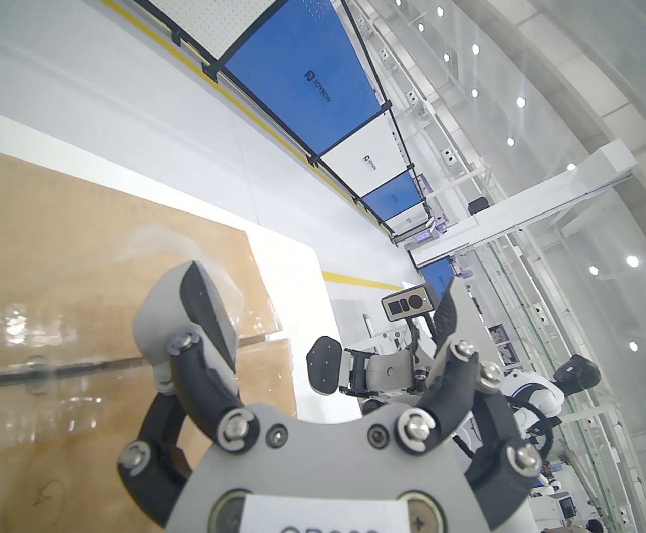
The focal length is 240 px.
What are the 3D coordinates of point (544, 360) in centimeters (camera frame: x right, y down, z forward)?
(479.3, 208.5, 507.9)

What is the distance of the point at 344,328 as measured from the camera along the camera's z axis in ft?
6.827

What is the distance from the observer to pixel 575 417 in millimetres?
4482

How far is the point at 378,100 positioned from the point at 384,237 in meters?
2.738

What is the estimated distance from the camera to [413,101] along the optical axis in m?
5.185

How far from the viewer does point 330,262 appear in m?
2.401

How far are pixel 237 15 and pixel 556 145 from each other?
513.8cm

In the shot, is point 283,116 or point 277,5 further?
point 283,116

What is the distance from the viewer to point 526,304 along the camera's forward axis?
5.379 metres

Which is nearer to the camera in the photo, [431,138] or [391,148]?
[391,148]

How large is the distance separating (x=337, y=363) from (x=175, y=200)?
1.194ft

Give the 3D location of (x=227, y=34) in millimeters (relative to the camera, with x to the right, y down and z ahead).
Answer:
(-726, -1658, 1608)

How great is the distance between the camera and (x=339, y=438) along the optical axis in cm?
5.8

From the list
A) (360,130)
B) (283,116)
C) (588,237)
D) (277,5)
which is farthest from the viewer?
(588,237)

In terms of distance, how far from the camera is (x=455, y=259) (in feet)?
18.245

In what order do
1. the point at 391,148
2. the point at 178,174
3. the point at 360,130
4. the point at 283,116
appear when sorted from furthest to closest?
the point at 391,148 → the point at 360,130 → the point at 283,116 → the point at 178,174

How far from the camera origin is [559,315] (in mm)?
4914

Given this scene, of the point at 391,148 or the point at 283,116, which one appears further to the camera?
the point at 391,148

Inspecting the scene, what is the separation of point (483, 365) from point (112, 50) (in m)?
1.923

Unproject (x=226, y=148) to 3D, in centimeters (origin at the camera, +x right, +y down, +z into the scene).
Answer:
(-70.8, -82.2, 164.3)

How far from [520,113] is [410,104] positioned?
2.167 meters

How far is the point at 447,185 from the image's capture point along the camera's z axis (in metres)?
5.381

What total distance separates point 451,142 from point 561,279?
3.818 meters
